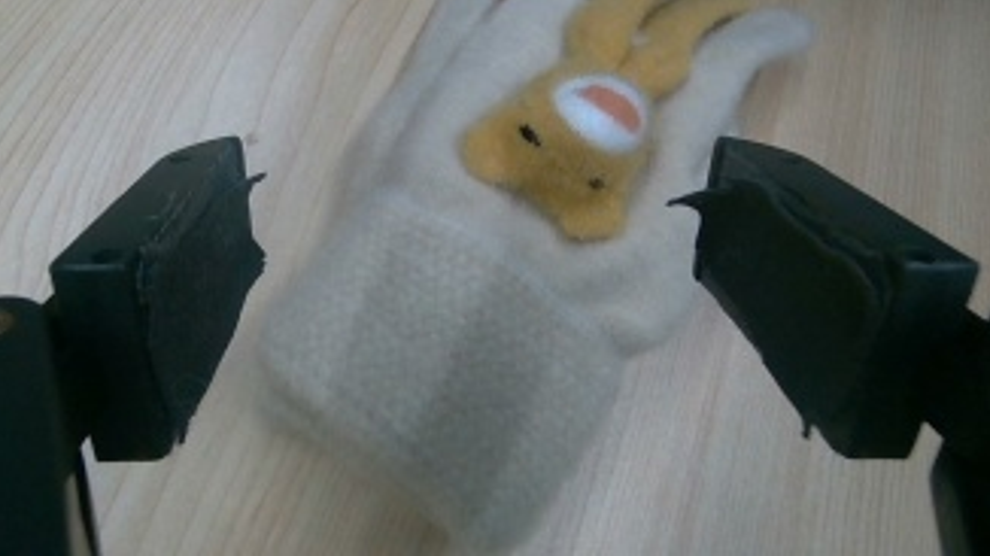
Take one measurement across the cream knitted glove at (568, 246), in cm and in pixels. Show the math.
True size ≈ 10.2 cm
Edges: (359, 139), (686, 306)
Apparent size = √((686 - 359)² + (306 - 139)²) = 367 px
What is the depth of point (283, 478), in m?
0.161
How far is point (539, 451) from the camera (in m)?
0.140
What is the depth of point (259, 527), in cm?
15.6
